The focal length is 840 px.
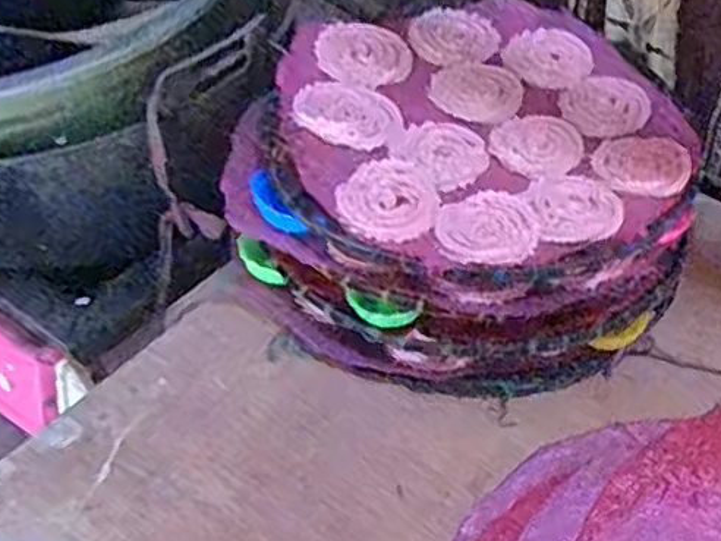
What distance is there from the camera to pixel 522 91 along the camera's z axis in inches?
27.49

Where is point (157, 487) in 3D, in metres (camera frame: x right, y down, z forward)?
(-0.132, 0.148, 0.604)

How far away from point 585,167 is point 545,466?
22.9 centimetres

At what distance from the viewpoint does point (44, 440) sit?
63.1cm

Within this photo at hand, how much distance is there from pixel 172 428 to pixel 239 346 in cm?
7.8

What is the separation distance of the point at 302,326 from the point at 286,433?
84 millimetres

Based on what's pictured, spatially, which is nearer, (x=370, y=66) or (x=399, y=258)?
(x=399, y=258)

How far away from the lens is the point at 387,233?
0.579m

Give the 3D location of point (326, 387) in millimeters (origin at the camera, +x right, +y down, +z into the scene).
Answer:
(-23, 89, 646)

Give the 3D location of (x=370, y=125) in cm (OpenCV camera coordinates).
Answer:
(1.1, -10.9, 66.5)

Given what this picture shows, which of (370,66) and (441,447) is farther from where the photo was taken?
(370,66)

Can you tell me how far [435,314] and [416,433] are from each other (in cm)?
9.0

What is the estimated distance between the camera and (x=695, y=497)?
525 mm

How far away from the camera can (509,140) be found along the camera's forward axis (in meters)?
0.659

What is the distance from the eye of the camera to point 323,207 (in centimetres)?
60.5

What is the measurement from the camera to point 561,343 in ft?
1.969

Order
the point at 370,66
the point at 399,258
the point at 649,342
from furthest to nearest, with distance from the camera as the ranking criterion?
the point at 370,66
the point at 649,342
the point at 399,258

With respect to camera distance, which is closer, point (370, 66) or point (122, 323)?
point (370, 66)

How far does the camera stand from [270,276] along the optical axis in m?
0.676

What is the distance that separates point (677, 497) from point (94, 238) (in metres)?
0.520

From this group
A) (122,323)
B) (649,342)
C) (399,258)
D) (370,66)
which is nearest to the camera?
(399,258)

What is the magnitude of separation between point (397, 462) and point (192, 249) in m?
0.301

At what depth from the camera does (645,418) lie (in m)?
0.588
